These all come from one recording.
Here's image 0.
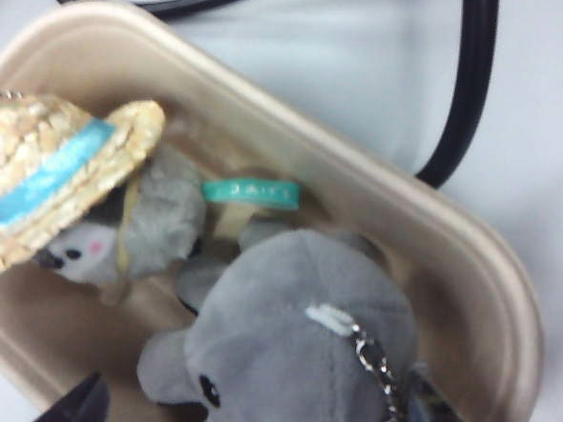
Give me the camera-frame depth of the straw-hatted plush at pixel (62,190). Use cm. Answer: 11.3
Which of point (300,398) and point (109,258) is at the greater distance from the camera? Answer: point (109,258)
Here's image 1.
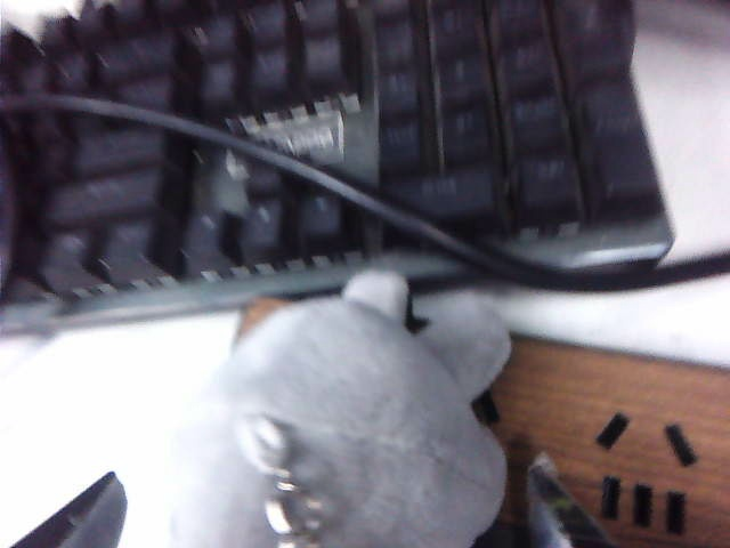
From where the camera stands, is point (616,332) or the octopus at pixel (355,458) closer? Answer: octopus at pixel (355,458)
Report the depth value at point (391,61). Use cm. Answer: 16.2
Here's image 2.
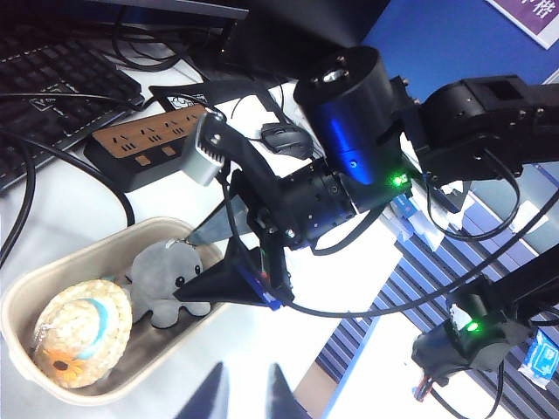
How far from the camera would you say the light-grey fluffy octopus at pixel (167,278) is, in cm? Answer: 33.6
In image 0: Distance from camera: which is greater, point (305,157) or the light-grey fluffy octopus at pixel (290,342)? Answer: point (305,157)
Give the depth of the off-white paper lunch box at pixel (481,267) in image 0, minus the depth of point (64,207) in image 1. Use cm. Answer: -7.3
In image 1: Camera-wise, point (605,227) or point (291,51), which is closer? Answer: point (605,227)
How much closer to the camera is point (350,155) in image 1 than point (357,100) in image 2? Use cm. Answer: 8.1
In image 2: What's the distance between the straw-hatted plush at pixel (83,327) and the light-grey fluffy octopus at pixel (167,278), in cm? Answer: 7.8
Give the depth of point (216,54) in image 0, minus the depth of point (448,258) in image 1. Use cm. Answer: 3.1
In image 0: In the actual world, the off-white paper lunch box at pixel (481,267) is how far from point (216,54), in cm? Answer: 12.9
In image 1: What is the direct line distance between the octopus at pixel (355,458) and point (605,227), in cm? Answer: 9.5
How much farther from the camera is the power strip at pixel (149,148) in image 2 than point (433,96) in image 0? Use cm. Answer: 31.5
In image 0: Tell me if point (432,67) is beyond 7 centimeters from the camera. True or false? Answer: true
